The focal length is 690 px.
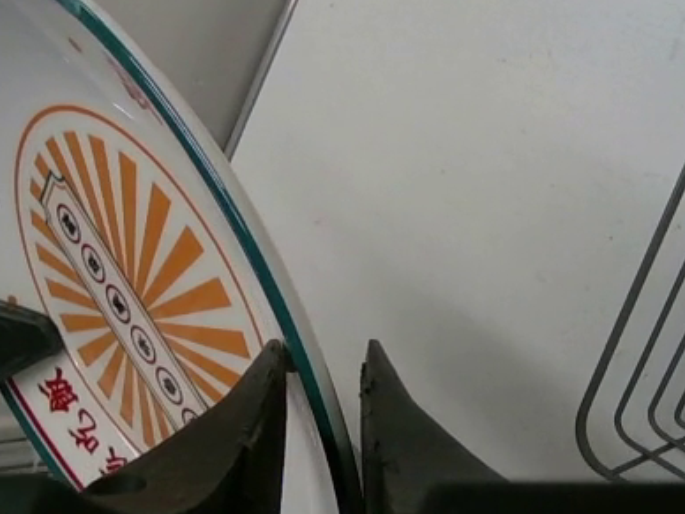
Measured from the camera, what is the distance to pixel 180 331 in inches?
7.54

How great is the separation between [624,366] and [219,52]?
54.6 centimetres

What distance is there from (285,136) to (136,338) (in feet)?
1.645

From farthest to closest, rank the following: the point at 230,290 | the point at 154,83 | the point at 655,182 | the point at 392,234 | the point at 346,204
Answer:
the point at 346,204 > the point at 392,234 > the point at 655,182 > the point at 230,290 > the point at 154,83

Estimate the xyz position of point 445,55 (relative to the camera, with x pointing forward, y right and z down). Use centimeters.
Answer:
(55.7, 8.3, -16.1)

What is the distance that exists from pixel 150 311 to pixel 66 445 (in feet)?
0.286

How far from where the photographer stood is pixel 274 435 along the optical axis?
0.094 meters

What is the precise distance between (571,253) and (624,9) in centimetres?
16.5

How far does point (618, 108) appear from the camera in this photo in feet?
1.490

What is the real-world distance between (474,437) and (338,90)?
332mm

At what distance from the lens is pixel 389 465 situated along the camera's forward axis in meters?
0.081

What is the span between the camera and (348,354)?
0.606 meters

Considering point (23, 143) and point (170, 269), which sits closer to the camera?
point (170, 269)

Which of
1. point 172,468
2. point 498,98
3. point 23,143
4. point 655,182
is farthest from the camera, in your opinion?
point 498,98

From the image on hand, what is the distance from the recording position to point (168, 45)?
0.729 meters

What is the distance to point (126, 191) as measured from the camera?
0.184 m

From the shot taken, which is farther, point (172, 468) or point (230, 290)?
point (230, 290)

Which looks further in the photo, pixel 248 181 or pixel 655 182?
pixel 248 181

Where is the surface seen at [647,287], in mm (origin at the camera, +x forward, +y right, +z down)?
(431, 193, 19)

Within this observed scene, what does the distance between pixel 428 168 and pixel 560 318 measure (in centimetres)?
16.6

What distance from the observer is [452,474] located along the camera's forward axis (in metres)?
0.078

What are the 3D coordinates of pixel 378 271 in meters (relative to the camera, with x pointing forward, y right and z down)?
(0.589, 0.031, 0.012)

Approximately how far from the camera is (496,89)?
0.521 metres
